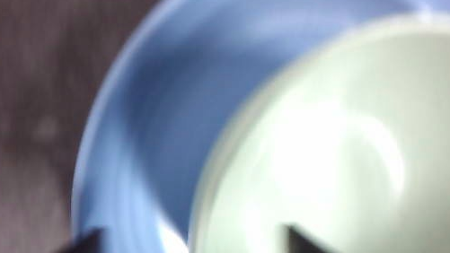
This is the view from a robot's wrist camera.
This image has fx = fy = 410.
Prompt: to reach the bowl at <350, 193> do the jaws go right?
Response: Yes

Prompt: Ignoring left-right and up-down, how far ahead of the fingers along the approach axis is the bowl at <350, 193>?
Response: 5.5 centimeters

